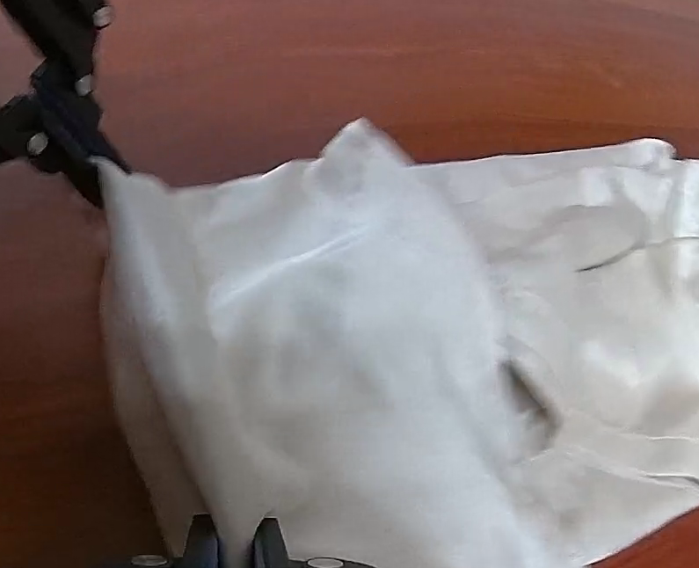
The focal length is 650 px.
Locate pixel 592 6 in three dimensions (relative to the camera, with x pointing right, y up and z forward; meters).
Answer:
(0.265, 0.301, 0.622)

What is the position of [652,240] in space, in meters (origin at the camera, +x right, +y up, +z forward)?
(0.175, 0.030, 0.346)

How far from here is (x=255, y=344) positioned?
250 millimetres

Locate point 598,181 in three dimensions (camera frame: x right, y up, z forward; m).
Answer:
(0.148, 0.064, 0.364)

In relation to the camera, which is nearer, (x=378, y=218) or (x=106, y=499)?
(x=106, y=499)

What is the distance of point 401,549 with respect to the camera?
0.189 metres

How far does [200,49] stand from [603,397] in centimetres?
35.6

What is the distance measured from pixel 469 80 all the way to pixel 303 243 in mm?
253

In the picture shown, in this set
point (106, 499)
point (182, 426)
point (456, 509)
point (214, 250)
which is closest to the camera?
point (182, 426)

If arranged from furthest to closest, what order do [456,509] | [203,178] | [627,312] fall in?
[203,178]
[627,312]
[456,509]

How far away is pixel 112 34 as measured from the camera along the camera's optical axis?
450 mm

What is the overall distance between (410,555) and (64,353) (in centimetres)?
17.3

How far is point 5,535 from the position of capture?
20.6cm

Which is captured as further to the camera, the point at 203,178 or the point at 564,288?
the point at 203,178

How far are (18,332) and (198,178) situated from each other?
135 millimetres

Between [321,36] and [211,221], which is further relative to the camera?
[321,36]

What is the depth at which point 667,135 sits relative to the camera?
0.467 metres

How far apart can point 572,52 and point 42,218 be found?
17.73 inches

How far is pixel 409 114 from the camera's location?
16.56 inches

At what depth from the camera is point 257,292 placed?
10.38 inches

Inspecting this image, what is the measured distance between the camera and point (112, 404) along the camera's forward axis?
0.251 metres

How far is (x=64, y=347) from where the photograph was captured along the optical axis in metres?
0.267

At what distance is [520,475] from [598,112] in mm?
331
